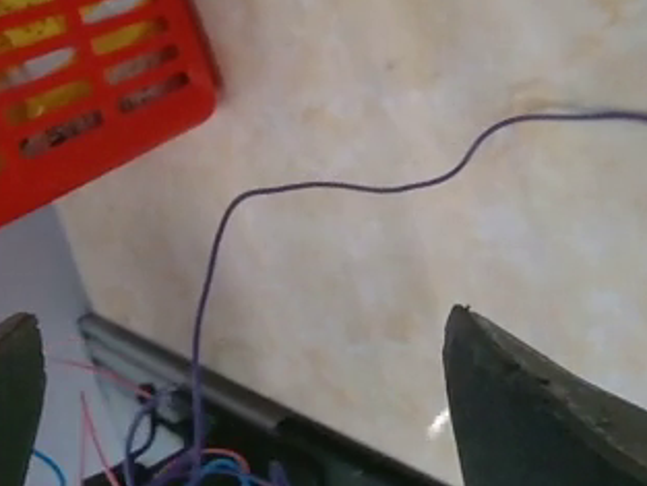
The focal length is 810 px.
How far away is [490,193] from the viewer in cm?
28.6

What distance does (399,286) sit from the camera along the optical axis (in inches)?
13.81

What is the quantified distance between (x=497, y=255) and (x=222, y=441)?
32.0 cm

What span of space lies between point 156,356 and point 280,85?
1.111 ft

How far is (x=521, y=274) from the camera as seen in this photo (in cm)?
28.9

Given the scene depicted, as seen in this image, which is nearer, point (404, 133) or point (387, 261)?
point (404, 133)

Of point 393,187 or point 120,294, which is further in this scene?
point 120,294

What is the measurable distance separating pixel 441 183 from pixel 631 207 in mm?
77

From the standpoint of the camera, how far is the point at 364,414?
419mm

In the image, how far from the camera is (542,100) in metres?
0.252

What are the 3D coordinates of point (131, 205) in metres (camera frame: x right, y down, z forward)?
(-0.136, -0.026, 0.565)

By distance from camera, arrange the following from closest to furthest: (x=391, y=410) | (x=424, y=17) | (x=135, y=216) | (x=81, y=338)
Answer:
1. (x=424, y=17)
2. (x=391, y=410)
3. (x=135, y=216)
4. (x=81, y=338)

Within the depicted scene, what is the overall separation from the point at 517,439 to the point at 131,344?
0.603 m

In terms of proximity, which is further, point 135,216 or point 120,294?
point 120,294

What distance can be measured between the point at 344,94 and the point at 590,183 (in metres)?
0.113

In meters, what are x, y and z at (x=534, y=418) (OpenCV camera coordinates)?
(0.026, 0.022, 0.105)

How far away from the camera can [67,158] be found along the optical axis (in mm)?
340

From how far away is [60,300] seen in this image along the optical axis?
0.781m

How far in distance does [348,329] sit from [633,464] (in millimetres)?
315

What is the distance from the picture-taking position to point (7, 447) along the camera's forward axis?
0.120m

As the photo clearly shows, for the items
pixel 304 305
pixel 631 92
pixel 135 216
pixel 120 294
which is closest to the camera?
pixel 631 92

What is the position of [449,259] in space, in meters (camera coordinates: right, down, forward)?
(0.048, 0.006, 0.318)

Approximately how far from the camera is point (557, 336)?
11.38 inches
